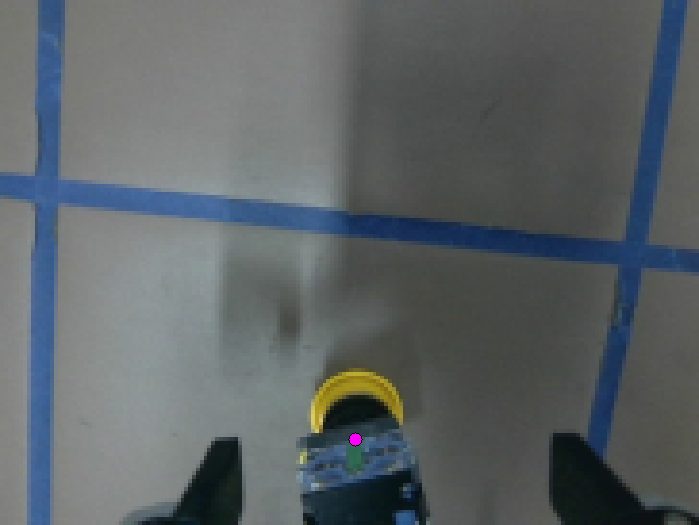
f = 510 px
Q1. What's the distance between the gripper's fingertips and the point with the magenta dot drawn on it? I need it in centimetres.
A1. 1.4 centimeters

